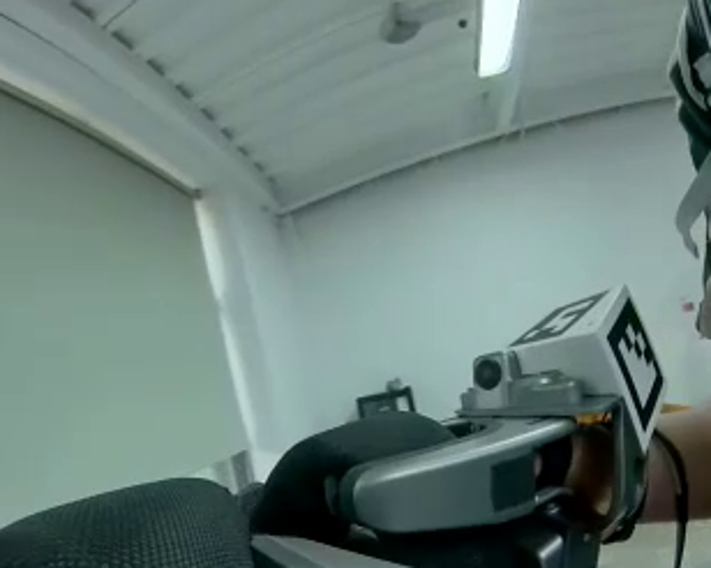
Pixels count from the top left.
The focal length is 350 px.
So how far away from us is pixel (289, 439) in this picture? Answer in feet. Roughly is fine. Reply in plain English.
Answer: Pixel (289, 439) sits about 7 ft away.
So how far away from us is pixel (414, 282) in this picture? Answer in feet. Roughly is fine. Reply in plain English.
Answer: Pixel (414, 282) sits about 11 ft away.
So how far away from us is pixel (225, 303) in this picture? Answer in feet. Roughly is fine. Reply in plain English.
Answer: Pixel (225, 303) sits about 7 ft away.
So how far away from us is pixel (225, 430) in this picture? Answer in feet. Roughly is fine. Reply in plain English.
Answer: Pixel (225, 430) sits about 6 ft away.
